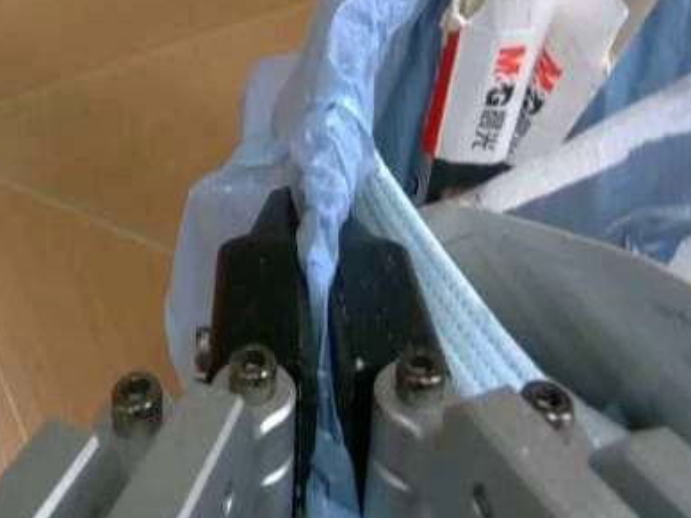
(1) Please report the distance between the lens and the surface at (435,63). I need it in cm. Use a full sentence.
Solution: The range from the camera to the surface at (435,63) is 15.3 cm.
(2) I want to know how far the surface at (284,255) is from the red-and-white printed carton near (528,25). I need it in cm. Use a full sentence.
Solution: From the surface at (284,255) to the red-and-white printed carton near (528,25) it is 7.4 cm.
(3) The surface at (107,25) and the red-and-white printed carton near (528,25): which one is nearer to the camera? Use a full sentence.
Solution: Of the two, the surface at (107,25) and the red-and-white printed carton near (528,25), the one nearest the camera is the red-and-white printed carton near (528,25).
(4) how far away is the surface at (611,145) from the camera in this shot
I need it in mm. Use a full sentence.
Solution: Measured from the camera, the surface at (611,145) is 159 mm away.
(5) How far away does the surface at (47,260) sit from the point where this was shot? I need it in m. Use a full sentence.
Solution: The surface at (47,260) lies at roughly 0.334 m from the camera.
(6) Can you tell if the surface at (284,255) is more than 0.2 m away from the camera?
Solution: No
